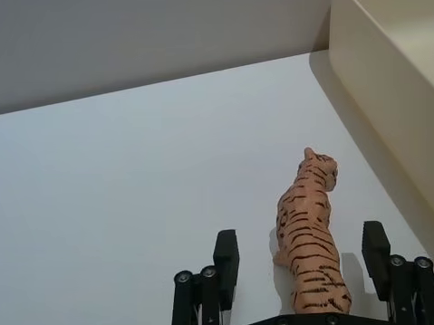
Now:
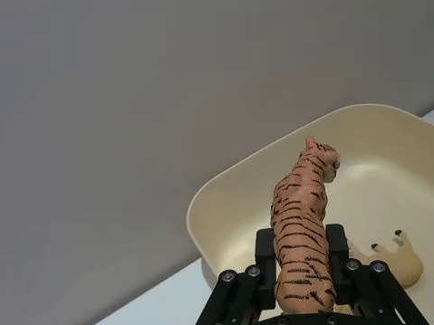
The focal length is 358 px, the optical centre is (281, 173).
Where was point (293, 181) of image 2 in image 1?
moved
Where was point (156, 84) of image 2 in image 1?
out of view
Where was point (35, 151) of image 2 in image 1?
out of view
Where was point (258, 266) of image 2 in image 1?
on the gripper
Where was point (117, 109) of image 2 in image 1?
out of view
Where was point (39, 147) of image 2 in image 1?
out of view
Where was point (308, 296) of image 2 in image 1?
moved
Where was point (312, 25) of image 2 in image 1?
out of view
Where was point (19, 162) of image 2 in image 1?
out of view
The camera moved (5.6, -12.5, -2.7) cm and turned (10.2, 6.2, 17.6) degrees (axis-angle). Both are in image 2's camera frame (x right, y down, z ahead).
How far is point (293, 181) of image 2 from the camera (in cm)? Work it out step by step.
In image 1: it moved, so can't triangulate
Depth by eye ≈ 17.2 cm
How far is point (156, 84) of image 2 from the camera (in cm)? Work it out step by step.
In image 1: out of view, so can't triangulate
Depth by eye ≈ 24.5 cm
